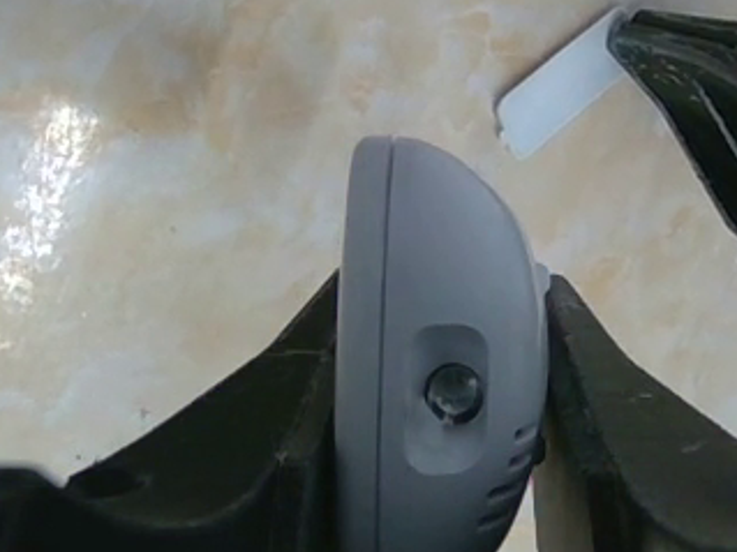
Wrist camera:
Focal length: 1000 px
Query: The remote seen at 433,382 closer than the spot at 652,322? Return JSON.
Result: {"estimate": true}
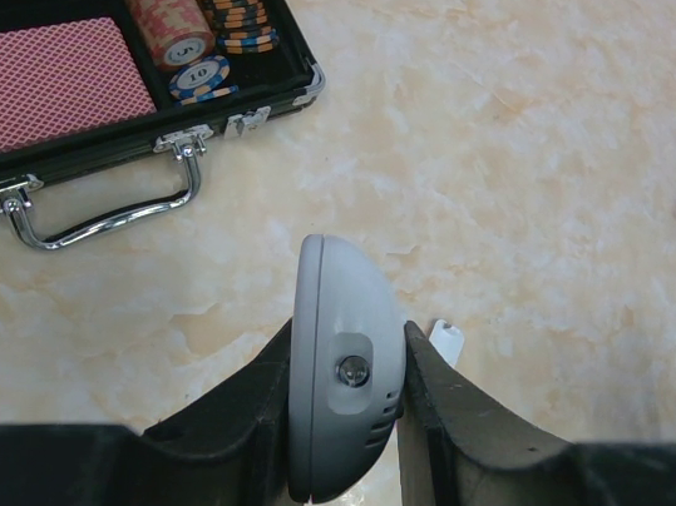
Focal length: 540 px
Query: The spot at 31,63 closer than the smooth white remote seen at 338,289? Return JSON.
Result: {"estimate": false}
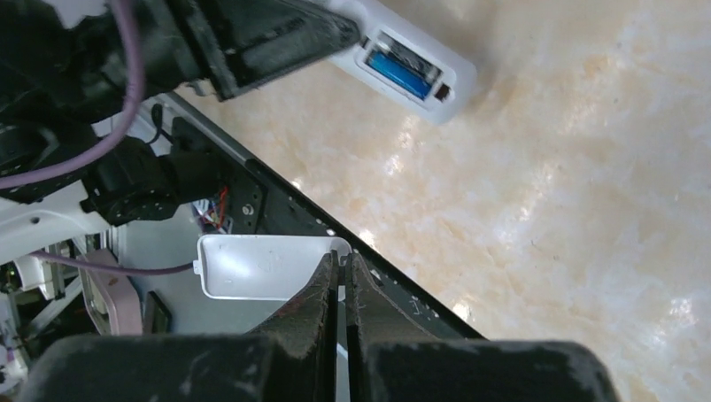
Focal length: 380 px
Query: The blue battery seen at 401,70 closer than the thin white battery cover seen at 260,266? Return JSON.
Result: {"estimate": false}
